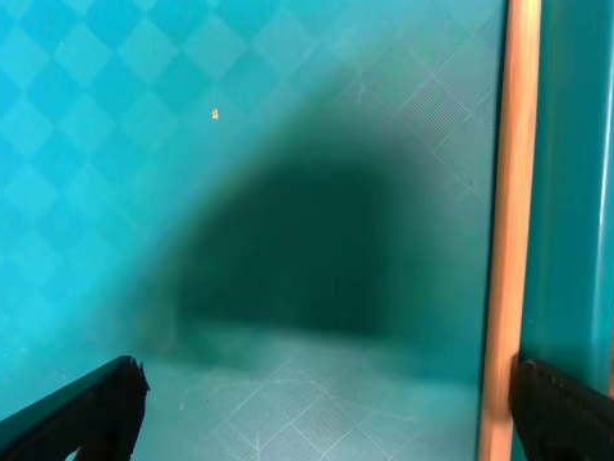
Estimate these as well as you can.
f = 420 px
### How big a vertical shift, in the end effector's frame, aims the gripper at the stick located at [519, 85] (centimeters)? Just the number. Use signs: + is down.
-6.2

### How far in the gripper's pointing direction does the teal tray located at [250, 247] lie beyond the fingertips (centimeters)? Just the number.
2.5

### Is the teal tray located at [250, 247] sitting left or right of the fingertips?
left

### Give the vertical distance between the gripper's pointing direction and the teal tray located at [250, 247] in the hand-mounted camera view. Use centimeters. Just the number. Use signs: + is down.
-2.1

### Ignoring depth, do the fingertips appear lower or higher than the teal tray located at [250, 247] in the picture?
lower

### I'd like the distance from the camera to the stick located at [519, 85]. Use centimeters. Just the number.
9.4

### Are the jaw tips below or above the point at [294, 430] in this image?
above

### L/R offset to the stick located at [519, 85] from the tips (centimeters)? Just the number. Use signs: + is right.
4.4

